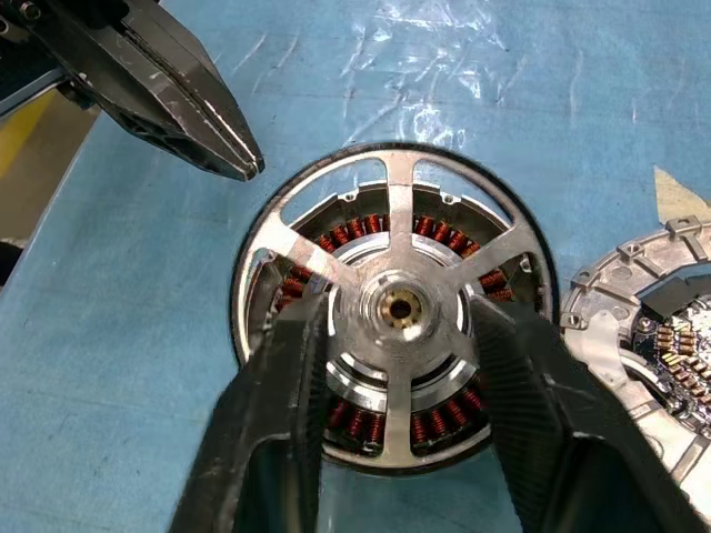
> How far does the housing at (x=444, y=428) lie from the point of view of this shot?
10.5 centimeters
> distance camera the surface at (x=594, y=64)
21.4 centimeters
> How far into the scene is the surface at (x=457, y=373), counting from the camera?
10.4 centimeters
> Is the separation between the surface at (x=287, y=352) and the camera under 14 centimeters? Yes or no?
yes
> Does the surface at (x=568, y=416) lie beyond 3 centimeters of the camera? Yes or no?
yes
